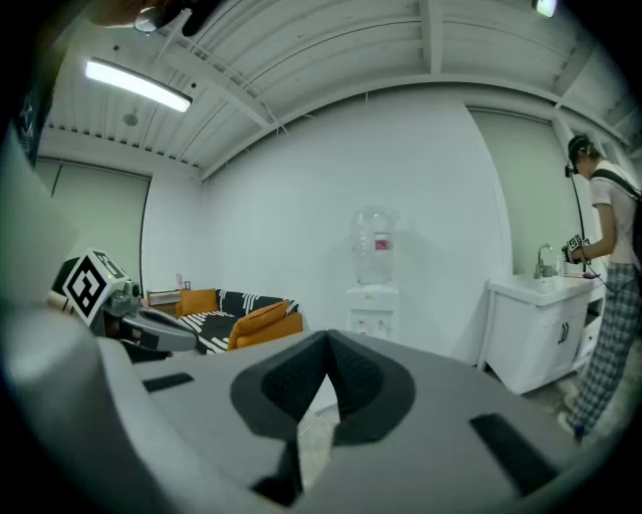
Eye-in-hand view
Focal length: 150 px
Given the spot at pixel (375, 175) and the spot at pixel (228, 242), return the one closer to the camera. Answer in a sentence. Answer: Of the spot at pixel (375, 175) and the spot at pixel (228, 242), the camera is closer to the spot at pixel (375, 175).
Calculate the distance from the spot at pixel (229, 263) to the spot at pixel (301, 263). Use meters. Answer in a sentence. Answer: The distance from the spot at pixel (229, 263) to the spot at pixel (301, 263) is 1.30 m.
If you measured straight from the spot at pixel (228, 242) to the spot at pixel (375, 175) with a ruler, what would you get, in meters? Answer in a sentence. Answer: The direct distance between the spot at pixel (228, 242) and the spot at pixel (375, 175) works out to 2.12 m.
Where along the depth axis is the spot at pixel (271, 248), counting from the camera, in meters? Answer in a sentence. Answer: From where the picture was taken, the spot at pixel (271, 248) is about 1.62 m away.
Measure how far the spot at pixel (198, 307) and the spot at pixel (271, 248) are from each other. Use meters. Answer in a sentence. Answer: distance from the spot at pixel (198, 307) to the spot at pixel (271, 248) is roughly 1.43 m
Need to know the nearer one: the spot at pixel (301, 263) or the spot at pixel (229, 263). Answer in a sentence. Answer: The spot at pixel (301, 263) and the spot at pixel (229, 263) differ in depth, and the closer of them is the spot at pixel (301, 263).
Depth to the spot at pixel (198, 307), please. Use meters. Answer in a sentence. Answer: The distance from the camera to the spot at pixel (198, 307) is 1.70 m.
